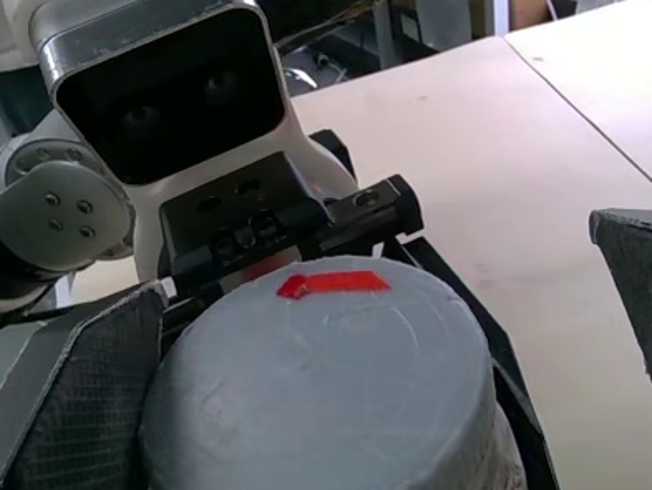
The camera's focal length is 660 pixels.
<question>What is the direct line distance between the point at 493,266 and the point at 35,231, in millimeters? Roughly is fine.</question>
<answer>266 millimeters</answer>
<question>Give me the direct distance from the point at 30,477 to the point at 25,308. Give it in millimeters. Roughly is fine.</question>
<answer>263 millimeters</answer>
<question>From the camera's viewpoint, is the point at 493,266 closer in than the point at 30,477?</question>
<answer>nope</answer>
